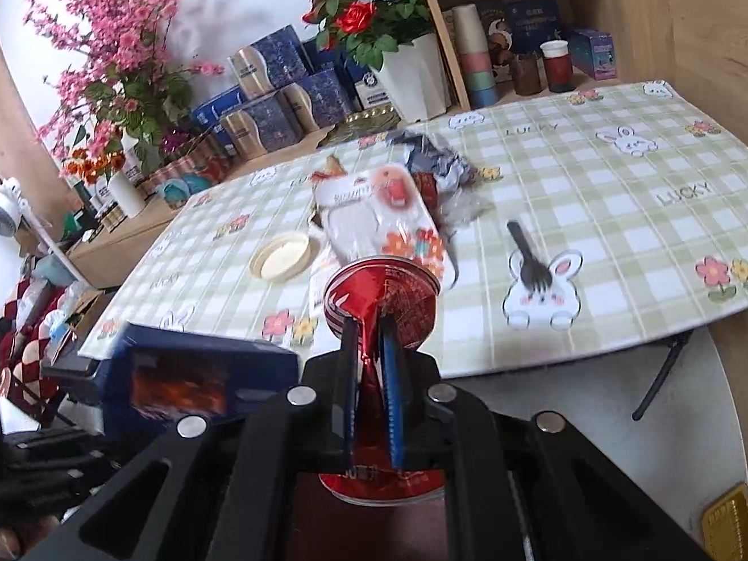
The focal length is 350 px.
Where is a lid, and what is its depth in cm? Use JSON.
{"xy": [286, 255], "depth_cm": 48.0}
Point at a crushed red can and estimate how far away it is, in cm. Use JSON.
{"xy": [371, 289], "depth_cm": 13.4}
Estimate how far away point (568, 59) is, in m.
0.596
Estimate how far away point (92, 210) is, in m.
1.445
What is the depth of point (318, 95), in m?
0.931
